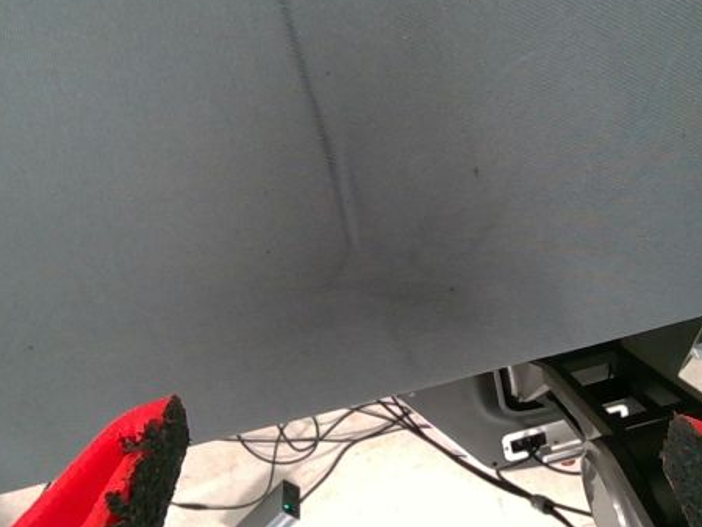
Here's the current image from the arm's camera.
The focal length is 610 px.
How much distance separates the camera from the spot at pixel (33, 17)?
roughly 177 mm
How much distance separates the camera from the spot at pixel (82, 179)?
roughly 197 mm
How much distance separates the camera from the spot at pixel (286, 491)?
roughly 1285 mm
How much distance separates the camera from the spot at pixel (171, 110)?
roughly 190 mm
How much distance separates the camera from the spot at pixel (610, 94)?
roughly 197 mm
